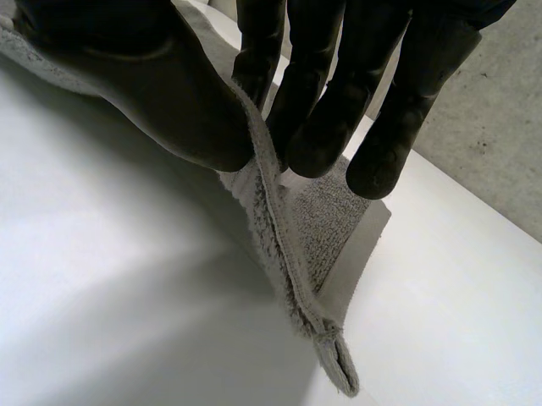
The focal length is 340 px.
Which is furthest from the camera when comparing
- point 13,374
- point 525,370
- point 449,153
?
point 449,153

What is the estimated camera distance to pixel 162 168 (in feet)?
1.08

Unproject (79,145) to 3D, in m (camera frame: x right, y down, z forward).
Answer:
(-0.180, -0.053, 0.317)

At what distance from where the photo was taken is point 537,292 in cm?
43.8

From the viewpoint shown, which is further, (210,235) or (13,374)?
(210,235)

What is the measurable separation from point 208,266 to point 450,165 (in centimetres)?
53.2

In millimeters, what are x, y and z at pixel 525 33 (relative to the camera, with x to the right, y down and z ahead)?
(402, -261, 517)

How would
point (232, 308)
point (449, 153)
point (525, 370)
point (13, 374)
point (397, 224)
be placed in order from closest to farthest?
point (13, 374), point (232, 308), point (525, 370), point (397, 224), point (449, 153)

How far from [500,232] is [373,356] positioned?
1.254ft

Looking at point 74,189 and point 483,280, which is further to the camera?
point 483,280

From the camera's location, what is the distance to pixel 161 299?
236 mm

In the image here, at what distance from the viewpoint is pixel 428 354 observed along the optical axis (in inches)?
11.87

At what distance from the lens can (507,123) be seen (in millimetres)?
550

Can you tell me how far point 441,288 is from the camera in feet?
1.23

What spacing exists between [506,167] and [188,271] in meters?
0.57

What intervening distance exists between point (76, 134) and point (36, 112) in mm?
46

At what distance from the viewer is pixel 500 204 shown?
575 millimetres

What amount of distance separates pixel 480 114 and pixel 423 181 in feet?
0.51

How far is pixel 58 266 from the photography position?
0.23 metres

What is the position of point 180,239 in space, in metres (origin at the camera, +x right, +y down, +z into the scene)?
(-0.073, 0.033, 0.278)

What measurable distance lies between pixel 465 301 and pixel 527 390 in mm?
92

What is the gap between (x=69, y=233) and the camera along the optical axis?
24.7cm

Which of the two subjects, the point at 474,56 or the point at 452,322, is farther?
the point at 474,56
